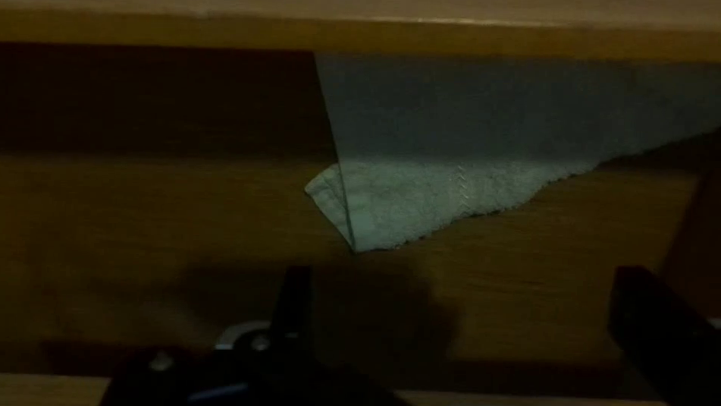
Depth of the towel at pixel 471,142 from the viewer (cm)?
The depth is 32.9 cm.
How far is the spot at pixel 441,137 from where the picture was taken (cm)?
About 32.9 cm.
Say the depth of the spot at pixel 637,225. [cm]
I'd estimate 36.5 cm.
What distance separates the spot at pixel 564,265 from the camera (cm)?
Its depth is about 38.8 cm.
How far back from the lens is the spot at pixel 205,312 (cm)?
Close to 42.7 cm.
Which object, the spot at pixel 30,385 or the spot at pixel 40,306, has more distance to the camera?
It's the spot at pixel 40,306.
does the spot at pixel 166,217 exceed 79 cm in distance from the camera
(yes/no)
No
